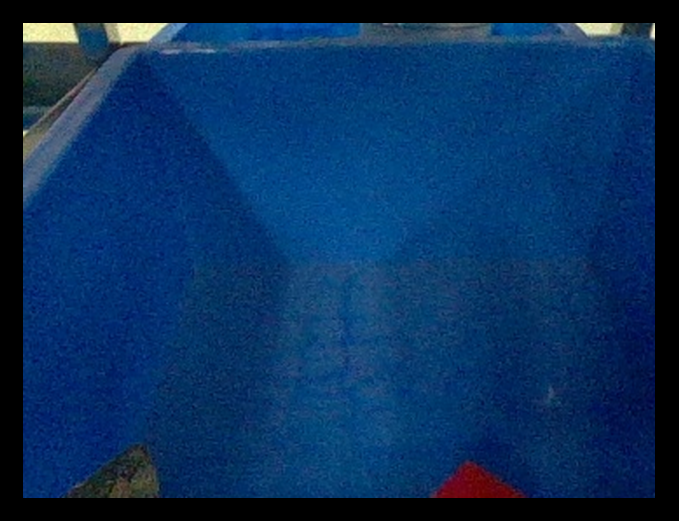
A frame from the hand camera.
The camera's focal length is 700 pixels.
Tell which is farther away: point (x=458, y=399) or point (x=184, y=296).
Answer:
point (x=184, y=296)
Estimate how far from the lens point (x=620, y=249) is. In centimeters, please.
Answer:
48.2cm
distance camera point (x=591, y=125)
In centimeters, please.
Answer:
49.0cm
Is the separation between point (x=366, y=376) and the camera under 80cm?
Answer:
yes
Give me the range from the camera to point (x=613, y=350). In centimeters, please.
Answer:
45.9cm
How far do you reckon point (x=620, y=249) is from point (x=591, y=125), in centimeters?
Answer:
9.0cm
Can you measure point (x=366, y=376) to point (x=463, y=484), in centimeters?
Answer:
13.2cm
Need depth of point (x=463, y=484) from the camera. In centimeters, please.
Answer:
33.1cm
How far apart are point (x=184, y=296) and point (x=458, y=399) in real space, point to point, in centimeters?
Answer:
21.2cm
